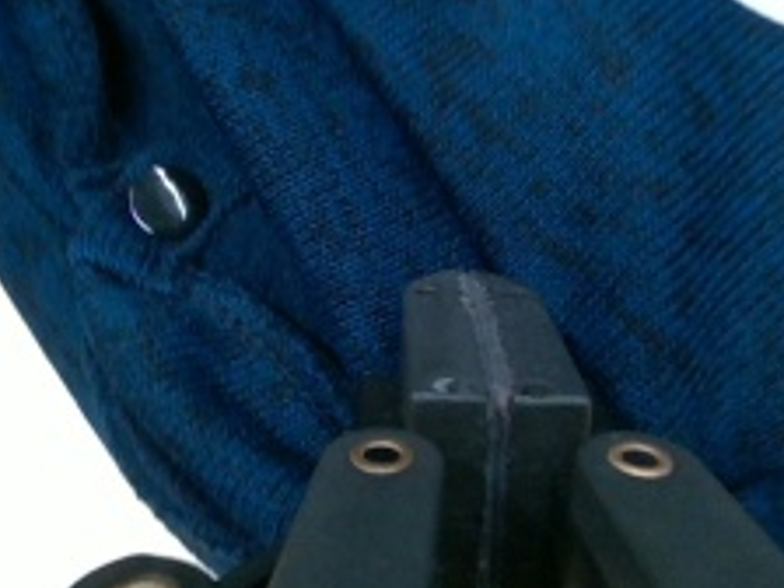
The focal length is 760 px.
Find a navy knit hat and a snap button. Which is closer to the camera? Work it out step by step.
Navy knit hat: pixel (715, 92), depth ≈ 9.9 cm
Snap button: pixel (169, 197), depth ≈ 14.4 cm
Comparison: 9.9 < 14.4
Closer to the camera: navy knit hat
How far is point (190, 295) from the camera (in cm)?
13.3
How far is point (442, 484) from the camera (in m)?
0.066
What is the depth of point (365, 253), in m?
0.117
